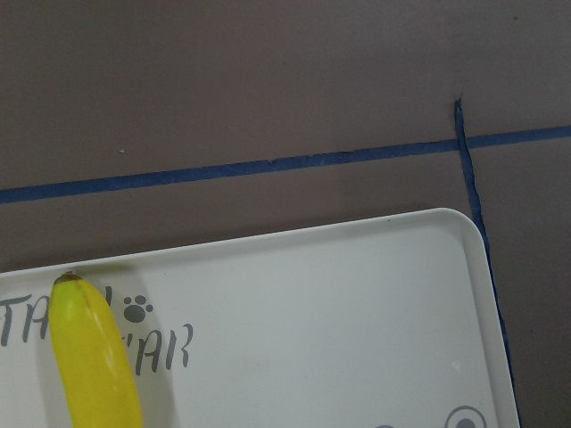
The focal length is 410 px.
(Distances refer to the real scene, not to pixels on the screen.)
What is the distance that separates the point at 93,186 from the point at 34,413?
0.158m

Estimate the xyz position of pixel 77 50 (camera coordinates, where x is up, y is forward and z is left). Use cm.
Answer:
(12.4, 31.0, 15.6)

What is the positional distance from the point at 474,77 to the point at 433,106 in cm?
5.0

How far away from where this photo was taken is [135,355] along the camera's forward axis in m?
0.291

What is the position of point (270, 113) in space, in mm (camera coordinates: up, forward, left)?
(81, 329, 12)

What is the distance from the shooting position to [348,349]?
0.314 meters

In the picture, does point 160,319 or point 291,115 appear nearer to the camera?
point 160,319

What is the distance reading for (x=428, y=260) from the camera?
333mm

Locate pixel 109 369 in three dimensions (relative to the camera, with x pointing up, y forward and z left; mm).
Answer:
(-95, 257, 110)

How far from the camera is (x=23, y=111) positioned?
299 mm

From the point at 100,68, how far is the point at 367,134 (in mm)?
212

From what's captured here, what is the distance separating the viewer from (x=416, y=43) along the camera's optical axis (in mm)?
357

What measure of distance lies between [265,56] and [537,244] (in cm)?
27.8

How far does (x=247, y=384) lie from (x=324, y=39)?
278 millimetres

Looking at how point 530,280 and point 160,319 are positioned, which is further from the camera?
point 530,280

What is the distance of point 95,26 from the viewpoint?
314 mm

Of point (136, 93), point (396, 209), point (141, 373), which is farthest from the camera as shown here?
point (396, 209)

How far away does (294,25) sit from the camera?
1.118 ft

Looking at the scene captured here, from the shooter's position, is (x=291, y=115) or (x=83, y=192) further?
(x=291, y=115)

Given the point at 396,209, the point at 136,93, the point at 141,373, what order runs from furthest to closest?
1. the point at 396,209
2. the point at 136,93
3. the point at 141,373

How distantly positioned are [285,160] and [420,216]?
0.380 ft

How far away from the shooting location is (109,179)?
303 mm

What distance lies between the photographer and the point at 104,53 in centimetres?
31.3
